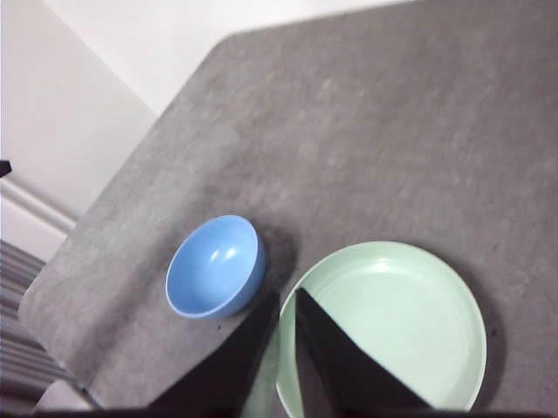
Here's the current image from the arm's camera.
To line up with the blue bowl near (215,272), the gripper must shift left.
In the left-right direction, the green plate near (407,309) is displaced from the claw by 11.8 cm to the right.
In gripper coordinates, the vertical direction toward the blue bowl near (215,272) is down.
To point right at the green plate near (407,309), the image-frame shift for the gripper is down.
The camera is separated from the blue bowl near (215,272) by 53.4 cm.
